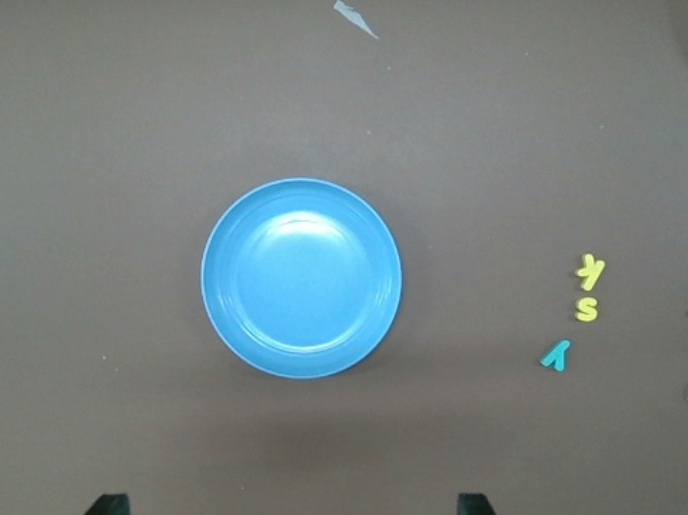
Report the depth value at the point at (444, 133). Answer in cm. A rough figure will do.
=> 56 cm.
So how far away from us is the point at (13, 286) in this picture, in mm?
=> Around 566 mm.
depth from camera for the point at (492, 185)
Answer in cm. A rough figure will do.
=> Its depth is about 56 cm.
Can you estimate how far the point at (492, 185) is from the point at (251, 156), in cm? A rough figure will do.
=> About 24 cm, straight-line.
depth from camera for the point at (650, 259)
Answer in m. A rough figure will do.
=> Maybe 0.57 m.
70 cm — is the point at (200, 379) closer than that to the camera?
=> yes
